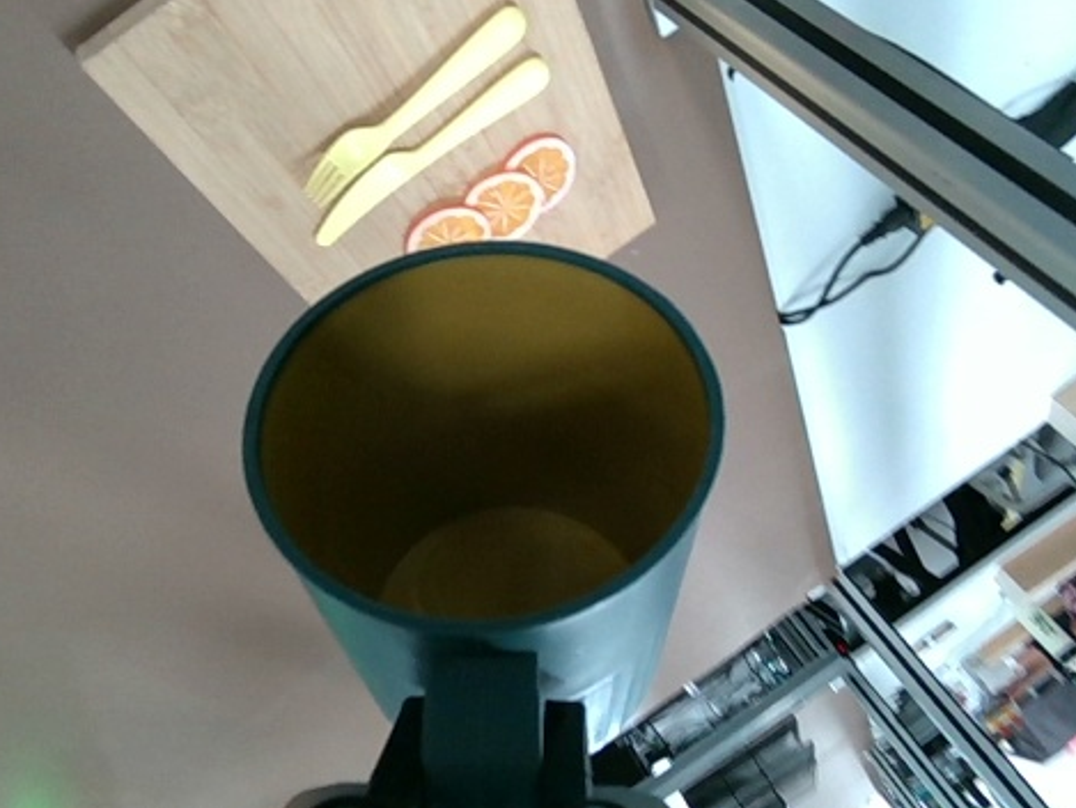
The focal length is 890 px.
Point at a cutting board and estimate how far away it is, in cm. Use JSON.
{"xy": [317, 19], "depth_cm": 45.3}
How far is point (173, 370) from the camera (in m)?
0.578
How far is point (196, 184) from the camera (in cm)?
48.4
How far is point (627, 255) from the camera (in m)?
0.716
